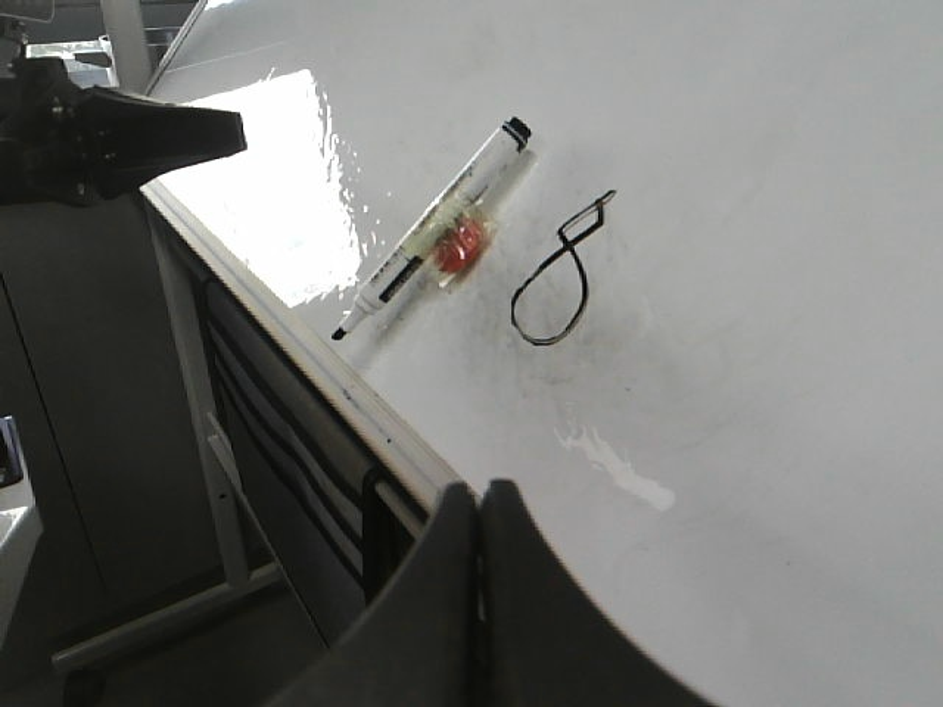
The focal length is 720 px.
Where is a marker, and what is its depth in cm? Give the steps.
Pixel: (503, 148)
Edges: (336, 339), (525, 124)
Size in pixels = √((525 − 336)² + (339 − 124)²) = 286 px
Physical size ≈ 14.7 cm
Distance = focal length × physical size ÷ size in pixels = 720 × 14.7 ÷ 286 = 37.0 cm
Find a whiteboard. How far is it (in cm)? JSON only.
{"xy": [722, 452], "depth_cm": 23.5}
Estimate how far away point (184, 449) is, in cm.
116.2
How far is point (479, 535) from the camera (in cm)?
9.3
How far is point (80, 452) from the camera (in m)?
1.074
